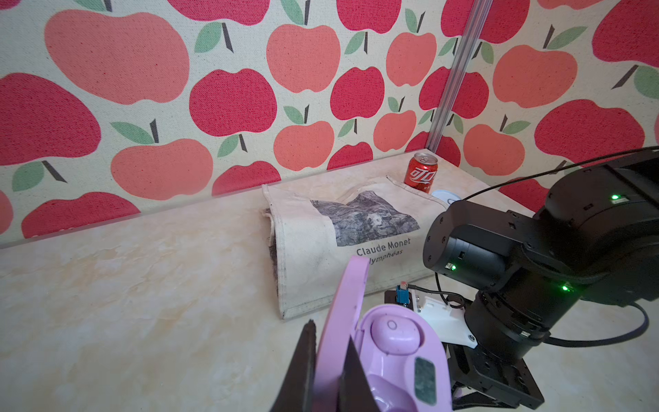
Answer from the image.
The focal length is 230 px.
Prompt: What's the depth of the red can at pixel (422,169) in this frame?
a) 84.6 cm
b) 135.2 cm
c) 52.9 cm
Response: c)

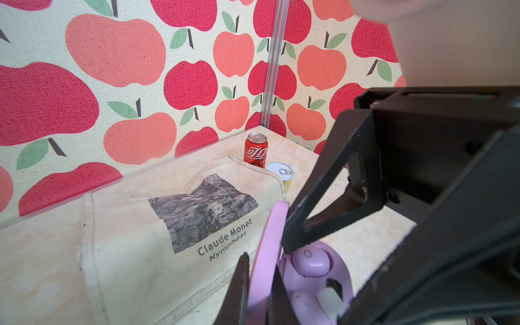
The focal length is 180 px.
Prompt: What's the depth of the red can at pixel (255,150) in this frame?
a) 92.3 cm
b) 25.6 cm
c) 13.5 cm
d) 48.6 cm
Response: d)

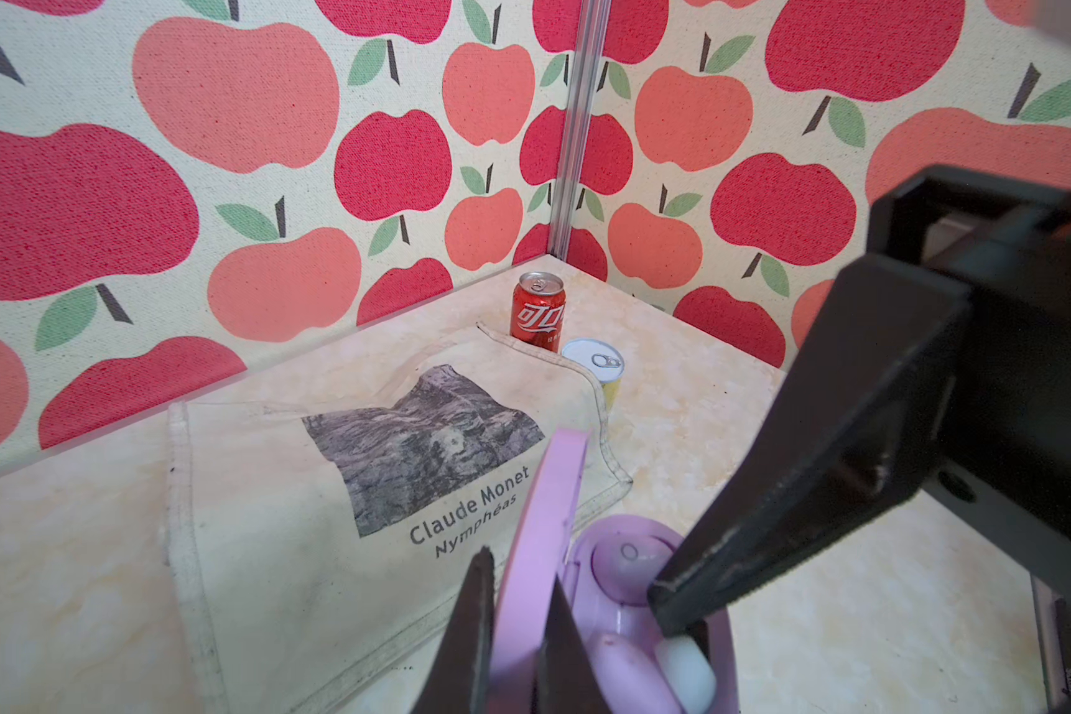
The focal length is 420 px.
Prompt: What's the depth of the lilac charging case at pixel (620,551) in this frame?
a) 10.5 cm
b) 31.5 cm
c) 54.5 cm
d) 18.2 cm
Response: a)

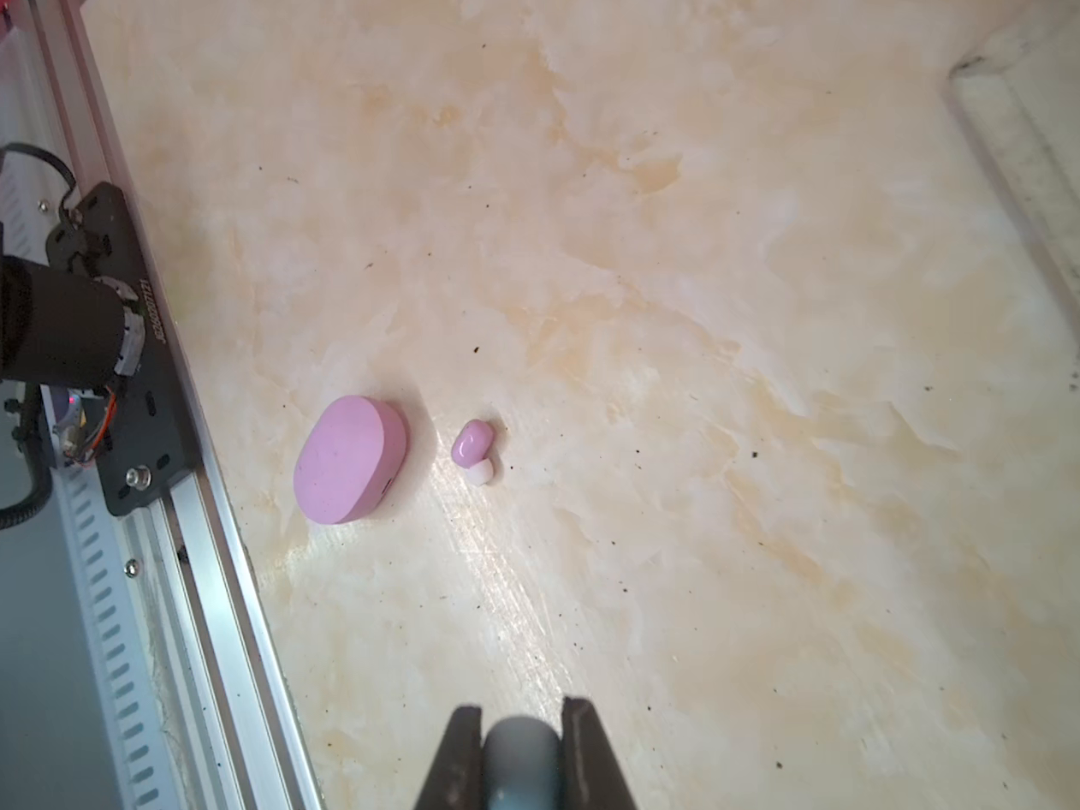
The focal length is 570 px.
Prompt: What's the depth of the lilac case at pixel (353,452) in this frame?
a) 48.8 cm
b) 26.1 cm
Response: b)

